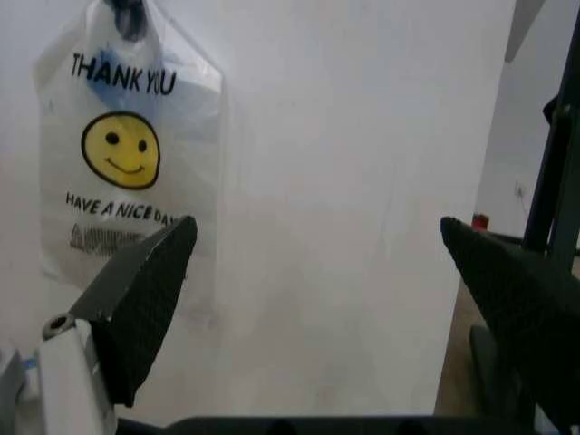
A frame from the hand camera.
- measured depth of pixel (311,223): 17.1 inches.
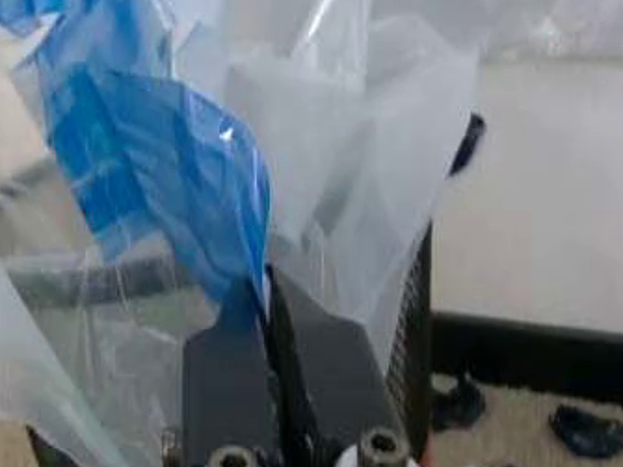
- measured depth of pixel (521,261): 22.3 inches.
